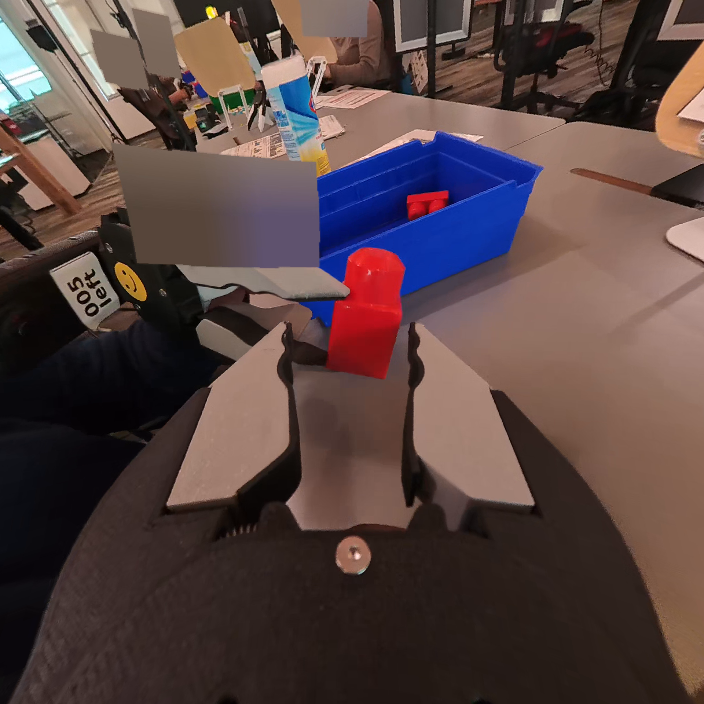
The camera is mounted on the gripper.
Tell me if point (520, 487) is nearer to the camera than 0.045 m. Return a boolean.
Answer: False
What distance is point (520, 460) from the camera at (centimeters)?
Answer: 7.0 cm.
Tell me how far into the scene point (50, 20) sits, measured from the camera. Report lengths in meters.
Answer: 4.698 m.
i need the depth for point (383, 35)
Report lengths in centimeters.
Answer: 158.6 cm.
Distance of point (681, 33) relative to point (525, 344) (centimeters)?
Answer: 76.1 cm.
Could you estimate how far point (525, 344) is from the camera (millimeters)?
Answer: 300 mm.
